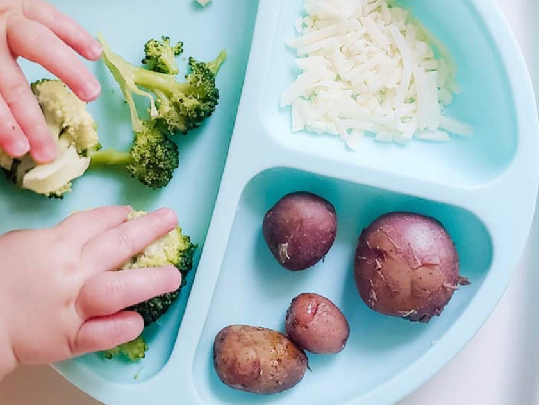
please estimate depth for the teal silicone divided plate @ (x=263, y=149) 15.1 inches
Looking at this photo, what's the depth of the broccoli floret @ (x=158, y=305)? 14.9 inches
